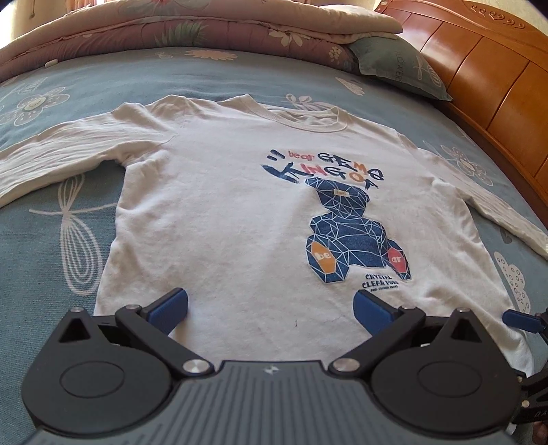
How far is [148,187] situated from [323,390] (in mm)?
199

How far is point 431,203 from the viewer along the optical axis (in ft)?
0.920

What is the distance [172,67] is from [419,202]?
0.534 meters

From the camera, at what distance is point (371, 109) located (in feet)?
1.616

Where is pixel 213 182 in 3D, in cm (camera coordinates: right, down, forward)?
(-5.1, -4.3, 22.1)

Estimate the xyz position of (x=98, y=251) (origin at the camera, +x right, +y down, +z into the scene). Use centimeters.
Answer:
(-12.4, 1.5, 15.2)

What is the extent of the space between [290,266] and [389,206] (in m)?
0.147

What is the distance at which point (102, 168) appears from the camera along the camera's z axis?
0.667ft

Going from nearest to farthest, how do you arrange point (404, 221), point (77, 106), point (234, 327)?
point (234, 327), point (404, 221), point (77, 106)

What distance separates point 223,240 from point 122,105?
25.7 cm

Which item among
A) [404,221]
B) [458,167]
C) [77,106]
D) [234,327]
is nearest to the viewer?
[234,327]

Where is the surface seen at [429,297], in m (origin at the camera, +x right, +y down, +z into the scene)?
(0.138, 0.058, 0.185)

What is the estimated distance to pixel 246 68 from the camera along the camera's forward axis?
515mm

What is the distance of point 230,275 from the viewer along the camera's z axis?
164mm

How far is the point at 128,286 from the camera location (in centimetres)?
13.8

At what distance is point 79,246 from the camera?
148mm

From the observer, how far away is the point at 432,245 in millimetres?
228

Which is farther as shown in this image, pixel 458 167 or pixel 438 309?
pixel 458 167

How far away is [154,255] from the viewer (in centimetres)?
15.9

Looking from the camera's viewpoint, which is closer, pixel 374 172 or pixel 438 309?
pixel 438 309

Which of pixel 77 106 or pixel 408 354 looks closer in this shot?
pixel 408 354

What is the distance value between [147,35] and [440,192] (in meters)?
0.899

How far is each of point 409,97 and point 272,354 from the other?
0.982 meters
